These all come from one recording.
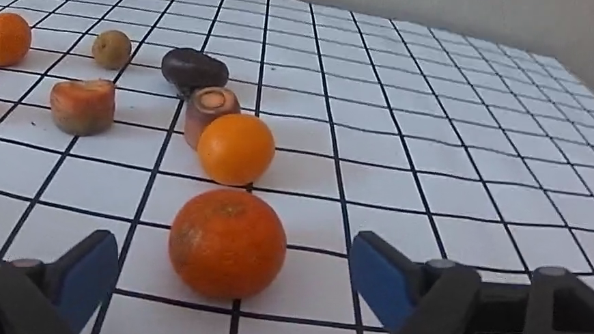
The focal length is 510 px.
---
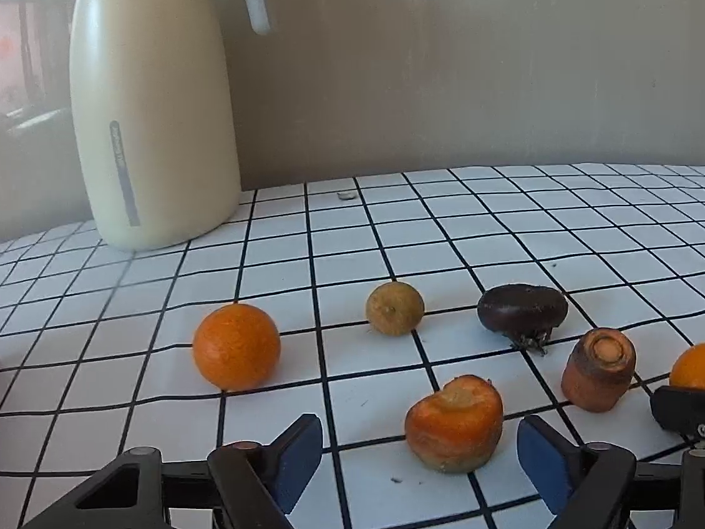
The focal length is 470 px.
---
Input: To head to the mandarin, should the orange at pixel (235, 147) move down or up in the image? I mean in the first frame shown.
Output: Down.
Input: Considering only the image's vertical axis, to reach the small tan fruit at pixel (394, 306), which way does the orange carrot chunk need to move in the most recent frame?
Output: Up.
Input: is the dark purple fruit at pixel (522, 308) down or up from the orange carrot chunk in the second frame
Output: Up.
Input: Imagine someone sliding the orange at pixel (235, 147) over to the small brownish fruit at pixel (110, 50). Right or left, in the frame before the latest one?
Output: Left.
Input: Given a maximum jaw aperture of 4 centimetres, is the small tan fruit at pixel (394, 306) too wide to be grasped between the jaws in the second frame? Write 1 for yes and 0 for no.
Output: 0
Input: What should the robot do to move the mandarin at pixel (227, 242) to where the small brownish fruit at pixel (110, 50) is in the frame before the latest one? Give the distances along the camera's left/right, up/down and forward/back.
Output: 8.3 centimetres to the left, 8.9 centimetres up, 16.3 centimetres forward.
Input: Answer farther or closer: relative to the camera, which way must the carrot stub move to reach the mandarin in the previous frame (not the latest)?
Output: Closer.
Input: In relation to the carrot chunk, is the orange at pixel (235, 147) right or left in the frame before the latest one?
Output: Right.
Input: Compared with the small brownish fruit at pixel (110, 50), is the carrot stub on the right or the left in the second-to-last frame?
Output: Right.
